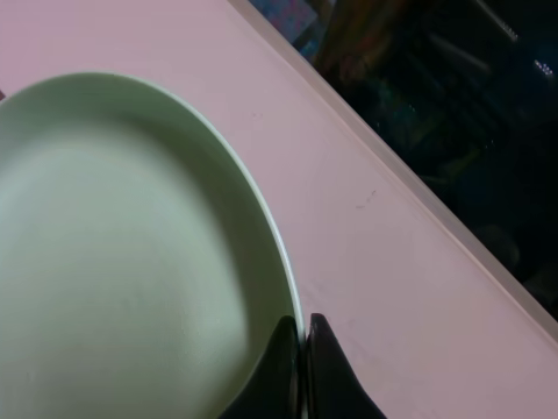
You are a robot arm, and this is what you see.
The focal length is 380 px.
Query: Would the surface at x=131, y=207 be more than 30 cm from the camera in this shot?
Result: No
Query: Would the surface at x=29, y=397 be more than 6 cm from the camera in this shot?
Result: Yes
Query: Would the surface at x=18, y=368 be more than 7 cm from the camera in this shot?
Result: Yes
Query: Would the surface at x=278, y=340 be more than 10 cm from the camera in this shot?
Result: No
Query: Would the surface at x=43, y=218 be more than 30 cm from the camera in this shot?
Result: No
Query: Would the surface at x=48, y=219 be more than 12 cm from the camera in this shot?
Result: Yes
